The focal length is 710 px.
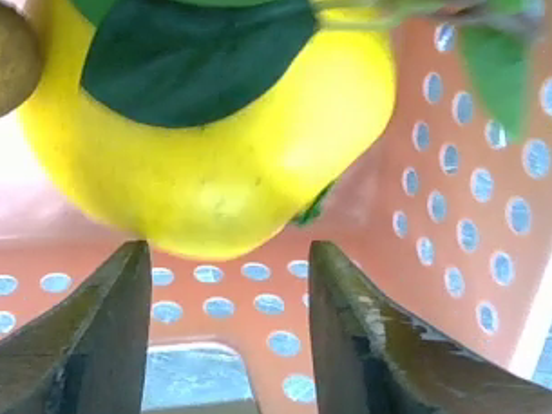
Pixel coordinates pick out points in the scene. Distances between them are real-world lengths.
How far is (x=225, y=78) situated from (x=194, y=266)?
0.099 meters

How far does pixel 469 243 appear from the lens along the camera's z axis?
0.187m

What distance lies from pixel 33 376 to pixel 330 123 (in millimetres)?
83

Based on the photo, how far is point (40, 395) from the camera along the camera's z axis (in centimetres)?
7.4

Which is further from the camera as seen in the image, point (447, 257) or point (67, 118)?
point (447, 257)

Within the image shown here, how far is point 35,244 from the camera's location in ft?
0.703

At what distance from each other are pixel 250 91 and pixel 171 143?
0.86 inches

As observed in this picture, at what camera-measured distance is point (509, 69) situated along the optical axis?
0.157 m

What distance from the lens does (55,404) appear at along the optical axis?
76mm

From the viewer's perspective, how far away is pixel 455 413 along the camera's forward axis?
0.219 feet

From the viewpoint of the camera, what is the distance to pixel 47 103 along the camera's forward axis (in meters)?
0.142

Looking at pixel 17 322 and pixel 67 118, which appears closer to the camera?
pixel 67 118

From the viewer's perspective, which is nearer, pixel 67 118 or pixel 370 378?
pixel 370 378

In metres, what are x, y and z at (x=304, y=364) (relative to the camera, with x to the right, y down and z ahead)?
(0.007, 0.041, 0.188)

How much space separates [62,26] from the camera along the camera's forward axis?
0.135 metres

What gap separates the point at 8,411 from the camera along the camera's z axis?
0.066 meters

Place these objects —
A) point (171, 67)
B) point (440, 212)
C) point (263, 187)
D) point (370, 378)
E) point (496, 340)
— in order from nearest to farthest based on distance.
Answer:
point (370, 378), point (171, 67), point (263, 187), point (496, 340), point (440, 212)

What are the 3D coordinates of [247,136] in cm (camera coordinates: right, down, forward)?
(-0.6, -1.4, 13.9)

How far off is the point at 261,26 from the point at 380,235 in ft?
0.402

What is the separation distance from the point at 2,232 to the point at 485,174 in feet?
0.458

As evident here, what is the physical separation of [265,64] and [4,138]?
10.3cm

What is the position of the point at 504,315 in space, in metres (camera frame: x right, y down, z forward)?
(0.055, 0.026, 0.176)

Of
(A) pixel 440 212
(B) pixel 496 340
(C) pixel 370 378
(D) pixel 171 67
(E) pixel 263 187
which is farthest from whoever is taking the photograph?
(A) pixel 440 212
